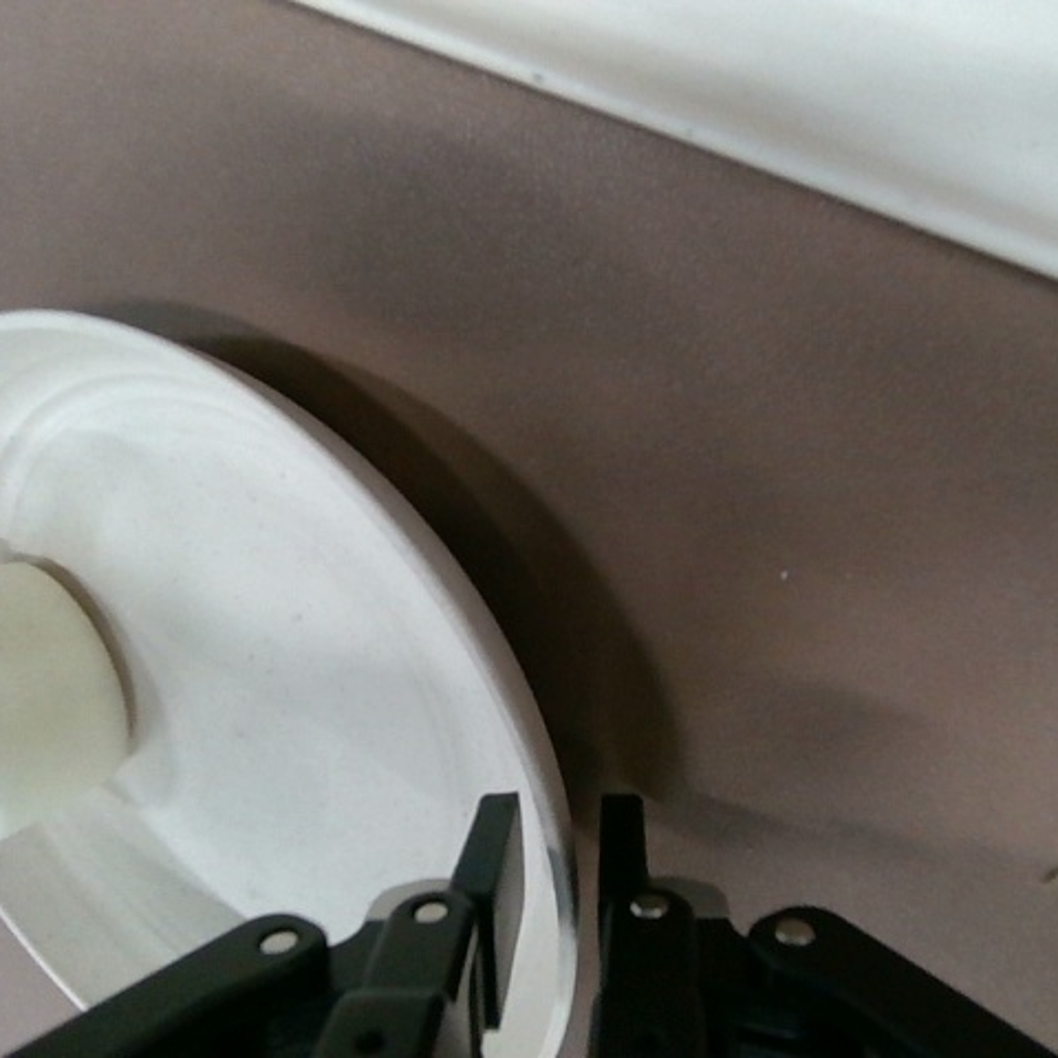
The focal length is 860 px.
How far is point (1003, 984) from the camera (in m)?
0.144
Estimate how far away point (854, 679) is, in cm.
13.8
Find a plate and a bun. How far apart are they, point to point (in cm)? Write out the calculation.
Plate: at (298, 662), depth ≈ 17.9 cm
Bun: at (3, 697), depth ≈ 18.8 cm
Difference in the image plane ≈ 7.0 cm
Depth difference = 18.8 - 17.9 = 0.9 cm
Distance = √(difference in the image plane² + depth difference²) = √(7.0² + 0.9²) = 7.1 cm
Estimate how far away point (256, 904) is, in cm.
21.9
